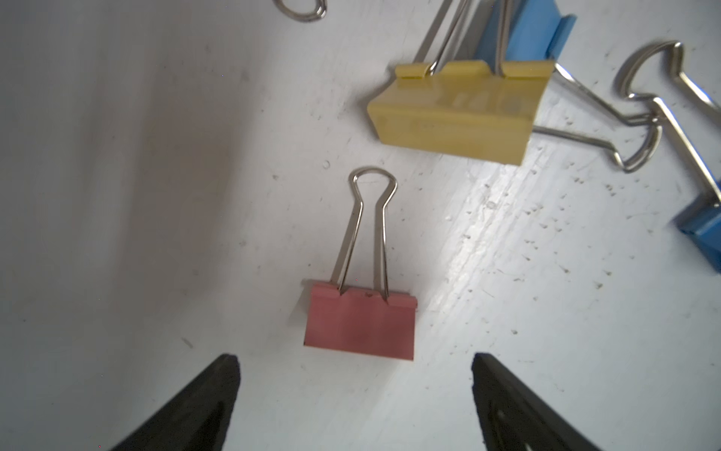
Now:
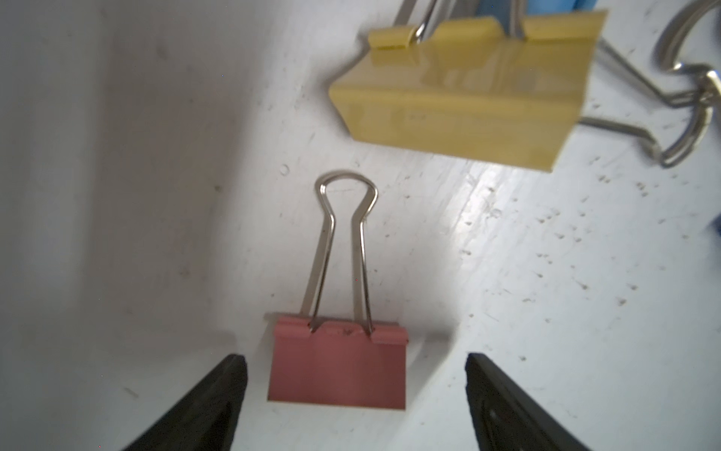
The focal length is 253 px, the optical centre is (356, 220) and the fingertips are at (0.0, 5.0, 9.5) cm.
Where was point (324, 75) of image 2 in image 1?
[361, 95]
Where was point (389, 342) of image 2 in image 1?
[402, 305]
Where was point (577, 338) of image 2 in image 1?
[561, 316]
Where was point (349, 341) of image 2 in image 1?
[369, 302]
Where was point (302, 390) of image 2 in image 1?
[331, 339]
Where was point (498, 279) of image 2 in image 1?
[492, 260]
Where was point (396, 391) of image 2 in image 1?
[406, 344]
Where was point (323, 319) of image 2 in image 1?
[348, 286]
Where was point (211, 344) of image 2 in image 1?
[258, 304]
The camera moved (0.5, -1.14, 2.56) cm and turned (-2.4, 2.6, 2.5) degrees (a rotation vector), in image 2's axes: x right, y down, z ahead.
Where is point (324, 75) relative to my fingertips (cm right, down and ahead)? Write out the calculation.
Same point in image 1: (361, 95)
Lens distortion: small
Without the rotation = (361, 95) rotated by (2.4, -2.6, -2.5) degrees = (344, 82)
Disparity in x = 344 - 324 = 20 px
Pixels from centre = 344 - 356 = -12 px
Depth = (focal length * move right - pixels from centre * move ahead) / disparity = (253 * 0.5 - (-12) * 2.56) / 20 = (126.5 - (-30.72)) / 20 = 157.22 / 20 = 7.9 cm
Right of the camera ~ -1.0 cm
Down from the camera ~ -4.2 cm
From the fingertips = (right, down, depth) - fingertips = (-1.0, -4.2, 7.9) - (0.0, 5.0, 9.5) = (-1.0, -9.2, -1.6) cm
Between the fingers? no
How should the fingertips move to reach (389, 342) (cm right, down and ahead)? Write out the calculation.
Same point in image 1: (402, 305)
Lens distortion: small
Without the rotation = (402, 305) rotated by (2.4, -2.6, -2.5) degrees = (393, 291)
Disparity in y = 291 - 342 = -51 px
Pixels from centre = 291 - 220 = 71 px
Depth = (focal length * move down - pixels from centre * move ahead) / disparity = (253 * (-1.14) - 71 * 2.56) / (-51) = (-288.42 - 181.76) / (-51) = -470.18 / (-51) = 9.2 cm
Right of the camera ~ 1.2 cm
Down from the camera ~ 4.2 cm
From the fingertips = (right, down, depth) - fingertips = (1.2, 4.2, 9.2) - (0.0, 5.0, 9.5) = (1.2, -0.8, -0.3) cm
Between the fingers? yes
